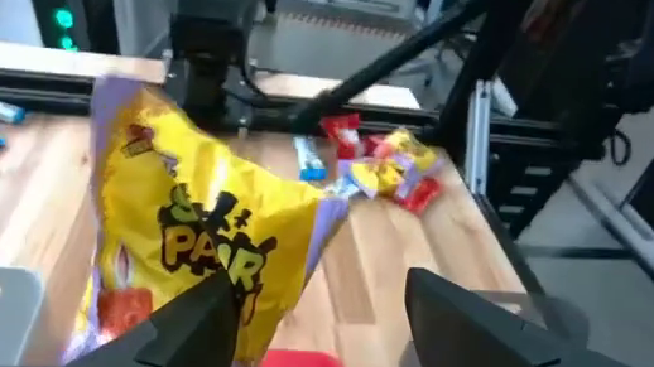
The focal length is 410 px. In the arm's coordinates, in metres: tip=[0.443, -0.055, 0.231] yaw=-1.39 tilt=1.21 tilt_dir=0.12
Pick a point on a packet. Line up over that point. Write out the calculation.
Packet: at (202, 216)
Going straight down, the gripper lands: below the image
Error right in the image ≈ -0.033 m
Error up in the image ≈ 0.003 m
Image right, in the arm's axes = (cos(yaw), sin(yaw)) = (cos(-1.39), sin(-1.39)) = (0.180, -0.984)
Image up, in the arm's axes = (-sin(yaw), cos(yaw)) = (0.984, 0.180)
Move = error right × image right + error up × image up = -0.033 × (0.180, -0.984) + 0.003 × (0.984, 0.180) = (-0.003, 0.033) m
Goal = tip + move = (0.443, -0.055) + (-0.003, 0.033) = (0.440, -0.022) m
Length of the move = √((-0.003)² + 0.033²) = 0.033 m
Lined up before the move (within 0.02 m)? 0.033 ≥ 0.02, so no
